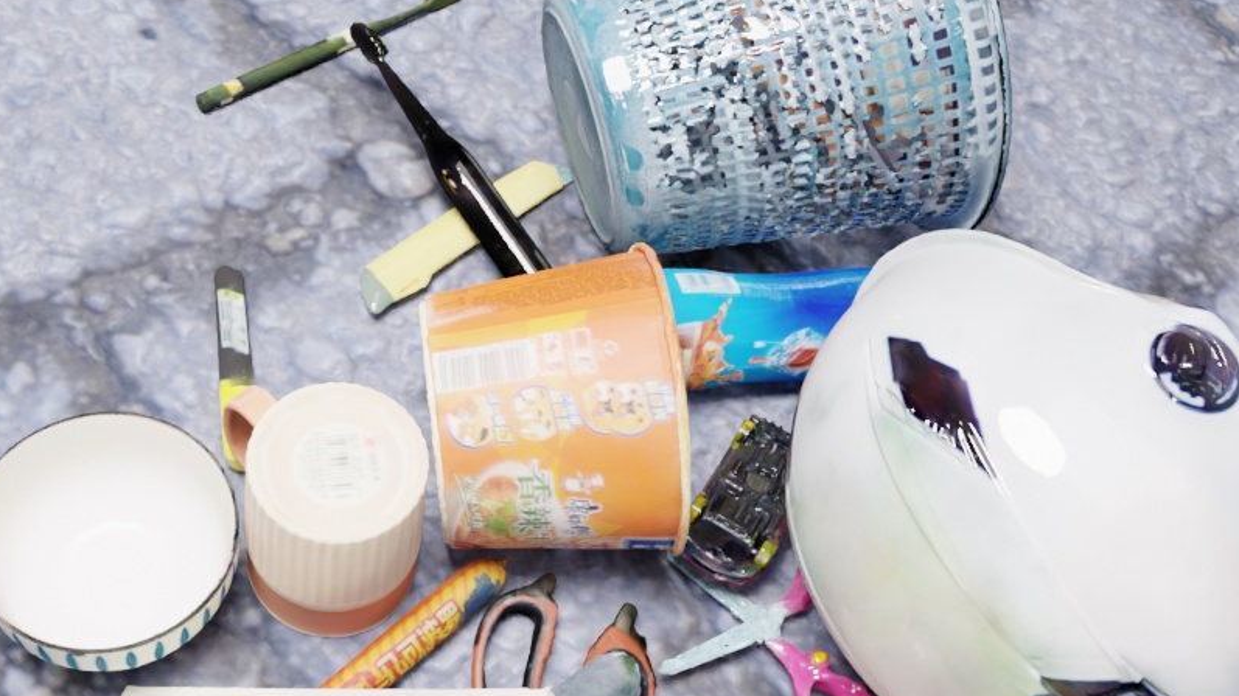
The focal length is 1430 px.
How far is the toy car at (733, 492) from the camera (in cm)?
72.7
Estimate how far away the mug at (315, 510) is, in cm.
65.4
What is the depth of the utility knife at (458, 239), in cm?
79.6
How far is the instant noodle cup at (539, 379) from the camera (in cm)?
67.7
